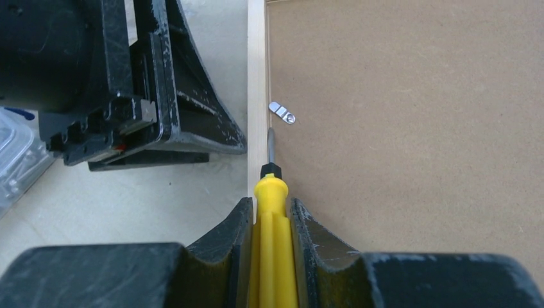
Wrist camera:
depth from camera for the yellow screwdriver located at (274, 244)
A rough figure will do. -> Its depth is about 12 centimetres.
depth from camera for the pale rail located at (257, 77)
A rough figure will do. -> Its depth is about 21 centimetres.
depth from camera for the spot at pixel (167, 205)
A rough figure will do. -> Its depth is about 22 centimetres.
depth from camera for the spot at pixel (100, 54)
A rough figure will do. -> Its depth is about 11 centimetres.
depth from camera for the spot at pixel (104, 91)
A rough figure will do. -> Its depth is about 11 centimetres.
